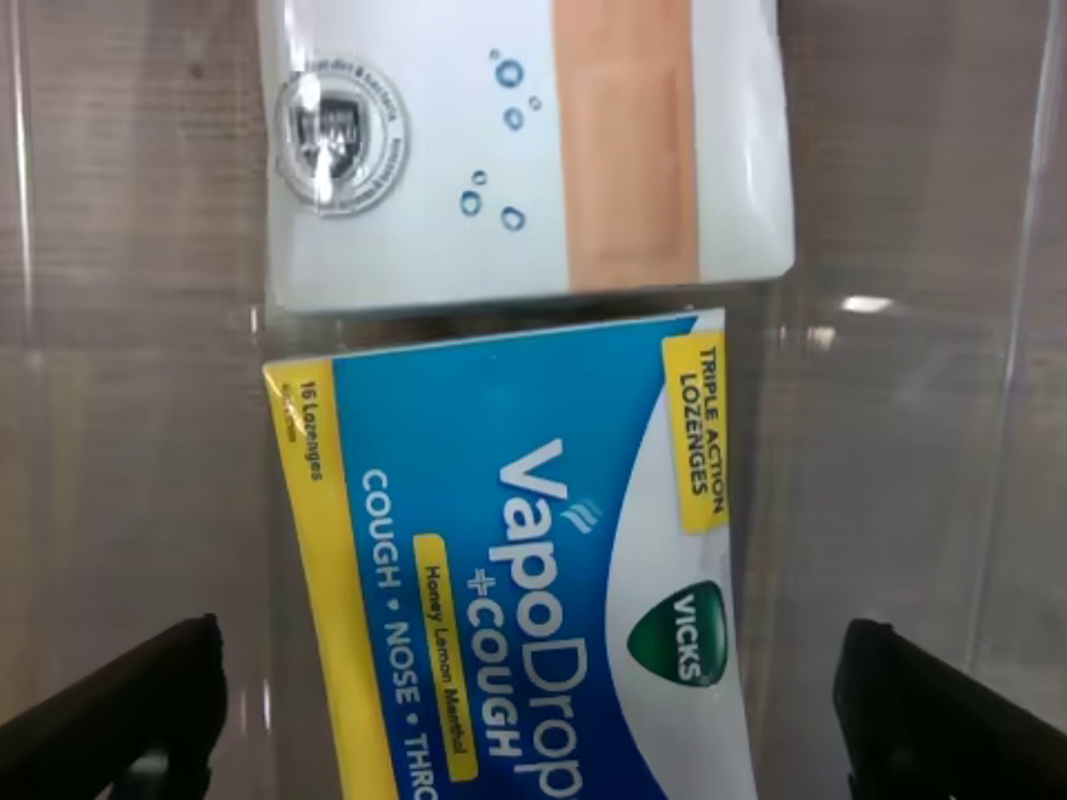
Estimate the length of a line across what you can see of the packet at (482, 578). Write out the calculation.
True size ≈ 7.1 cm
Edge pixels: (311, 596), (727, 554)
Size in pixels = √((727 − 311)² + (596 − 554)²) = 418 px
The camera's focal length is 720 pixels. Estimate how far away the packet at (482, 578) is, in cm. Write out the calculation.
Distance from the camera = focal length × true size ÷ size in pixels = 720 × 7.1 ÷ 418 = 12.2 cm
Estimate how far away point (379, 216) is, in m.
0.104
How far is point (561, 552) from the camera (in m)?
0.120
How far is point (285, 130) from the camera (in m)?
0.103
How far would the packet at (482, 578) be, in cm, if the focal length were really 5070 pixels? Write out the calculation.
Distance from the camera = focal length × true size ÷ size in pixels = 5070 × 7.1 ÷ 418 = 86.1 cm
